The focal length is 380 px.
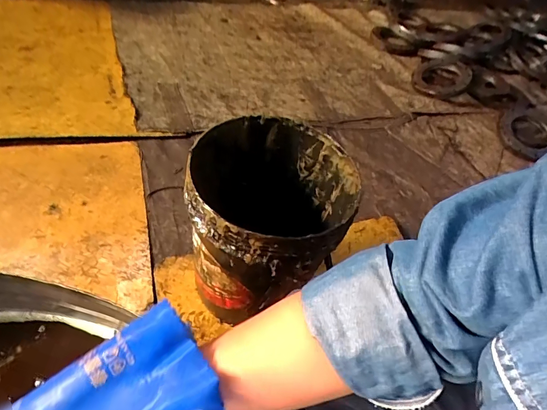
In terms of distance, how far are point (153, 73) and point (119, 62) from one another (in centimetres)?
20.0

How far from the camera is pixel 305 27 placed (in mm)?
1238

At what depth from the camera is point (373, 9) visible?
145.7 cm

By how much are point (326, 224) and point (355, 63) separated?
83.1 centimetres

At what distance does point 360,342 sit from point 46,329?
1.242 ft

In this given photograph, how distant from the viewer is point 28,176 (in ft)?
3.230

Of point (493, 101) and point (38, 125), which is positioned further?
point (493, 101)

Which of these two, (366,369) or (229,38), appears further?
(229,38)

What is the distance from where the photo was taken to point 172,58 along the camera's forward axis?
1368 millimetres

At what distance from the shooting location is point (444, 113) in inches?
52.75

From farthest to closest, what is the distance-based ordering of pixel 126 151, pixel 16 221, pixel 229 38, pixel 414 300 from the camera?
pixel 229 38 → pixel 126 151 → pixel 16 221 → pixel 414 300

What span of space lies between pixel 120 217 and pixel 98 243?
7.9 cm

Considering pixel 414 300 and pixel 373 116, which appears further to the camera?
pixel 373 116

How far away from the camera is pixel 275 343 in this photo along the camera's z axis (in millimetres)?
273

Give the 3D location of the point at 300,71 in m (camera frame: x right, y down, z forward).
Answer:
(0.087, -0.421, 1.187)

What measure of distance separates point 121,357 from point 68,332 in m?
0.242

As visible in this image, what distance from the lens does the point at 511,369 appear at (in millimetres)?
220

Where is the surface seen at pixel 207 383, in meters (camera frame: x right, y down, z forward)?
(-0.044, 0.120, 0.253)

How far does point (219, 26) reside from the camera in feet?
4.949

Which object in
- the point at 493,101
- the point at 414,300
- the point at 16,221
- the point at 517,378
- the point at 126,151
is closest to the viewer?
the point at 517,378

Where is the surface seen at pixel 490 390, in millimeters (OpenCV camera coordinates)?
(134, 114, 231)

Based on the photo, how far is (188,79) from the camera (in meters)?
1.261

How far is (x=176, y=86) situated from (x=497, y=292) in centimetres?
119.6
